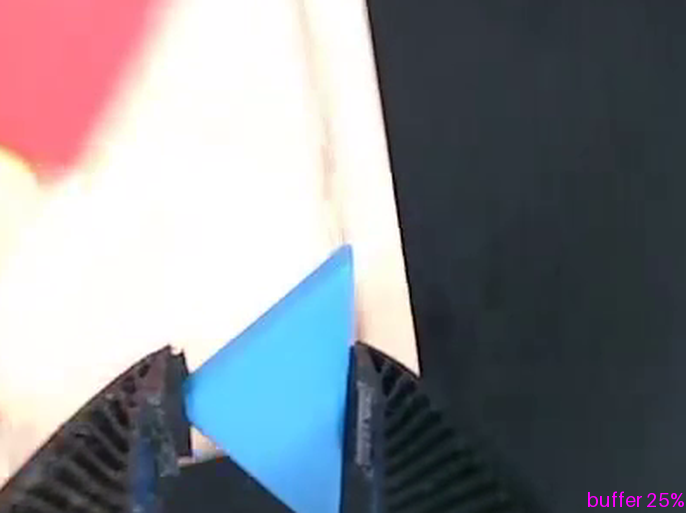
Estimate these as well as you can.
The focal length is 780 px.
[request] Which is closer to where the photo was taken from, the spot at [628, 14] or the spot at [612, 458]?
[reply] spot at [628, 14]
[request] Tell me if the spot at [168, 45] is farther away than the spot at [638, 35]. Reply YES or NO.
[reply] NO
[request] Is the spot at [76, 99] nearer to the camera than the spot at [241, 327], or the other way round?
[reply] spot at [76, 99]
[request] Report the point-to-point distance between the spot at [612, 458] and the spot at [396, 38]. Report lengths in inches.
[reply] 4.8
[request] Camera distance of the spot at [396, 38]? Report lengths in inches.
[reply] 6.0
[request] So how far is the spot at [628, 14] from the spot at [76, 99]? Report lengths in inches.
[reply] 4.3
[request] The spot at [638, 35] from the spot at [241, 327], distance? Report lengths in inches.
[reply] 4.0
